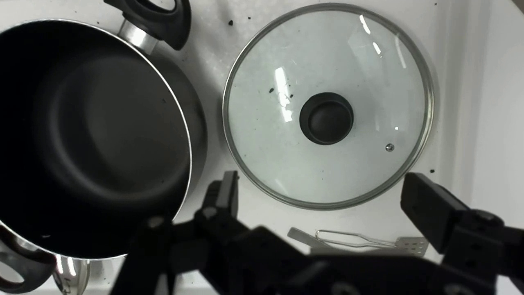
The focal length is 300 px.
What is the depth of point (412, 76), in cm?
35.6
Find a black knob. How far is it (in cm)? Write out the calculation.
Pixel: (326, 113)
Opposite edges: (307, 137), (345, 99)
Span in pixels = sqrt((345 - 307)^2 + (137 - 99)^2) = 54 px
Physical span: about 5.9 cm
Depth = focal length * physical span / span in pixels = 300 * 5.9 / 54 = 32.8 cm
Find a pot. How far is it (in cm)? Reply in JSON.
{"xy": [102, 116], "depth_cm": 40.7}
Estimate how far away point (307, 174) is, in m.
0.399
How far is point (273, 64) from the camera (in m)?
0.368
